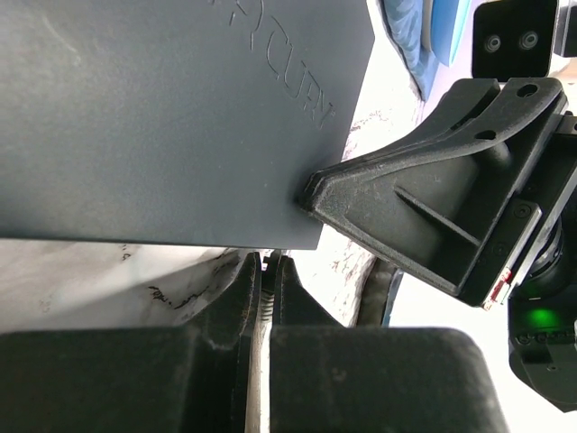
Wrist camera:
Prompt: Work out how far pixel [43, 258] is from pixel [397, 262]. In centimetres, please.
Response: 11.1 centimetres

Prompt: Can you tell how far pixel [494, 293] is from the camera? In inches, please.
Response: 5.7 inches

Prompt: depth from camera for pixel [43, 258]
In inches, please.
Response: 2.8 inches

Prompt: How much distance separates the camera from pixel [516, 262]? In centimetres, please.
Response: 14.9 centimetres

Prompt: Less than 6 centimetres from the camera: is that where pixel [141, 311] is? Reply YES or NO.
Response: NO

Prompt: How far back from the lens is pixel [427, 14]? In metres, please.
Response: 0.341 metres

